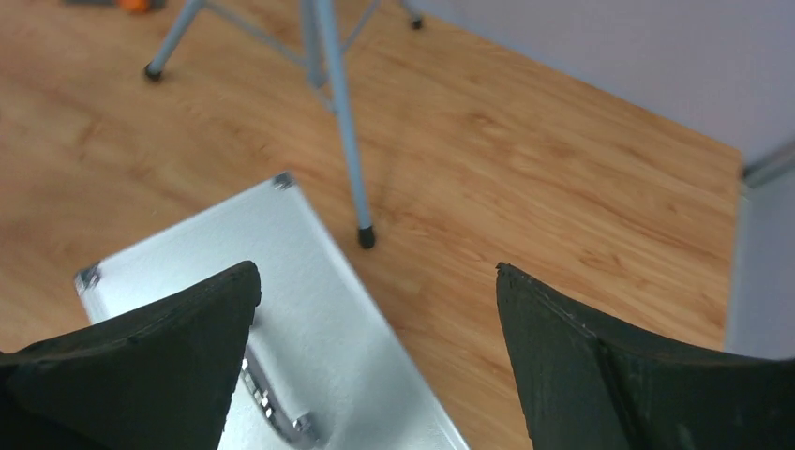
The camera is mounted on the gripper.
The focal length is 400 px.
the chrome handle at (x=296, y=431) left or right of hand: left
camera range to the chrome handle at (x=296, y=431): 22.8 centimetres
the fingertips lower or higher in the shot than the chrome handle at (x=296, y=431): higher
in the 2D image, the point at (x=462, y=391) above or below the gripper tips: below
